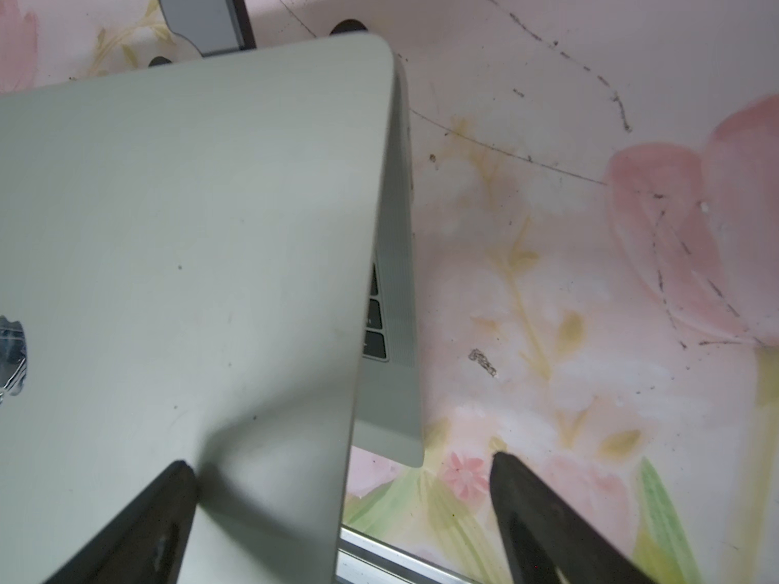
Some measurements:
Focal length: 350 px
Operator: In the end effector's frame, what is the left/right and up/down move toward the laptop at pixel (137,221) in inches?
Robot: left 2.8 inches, up 2.0 inches
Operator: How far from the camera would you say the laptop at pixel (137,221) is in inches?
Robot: approximately 4.7 inches
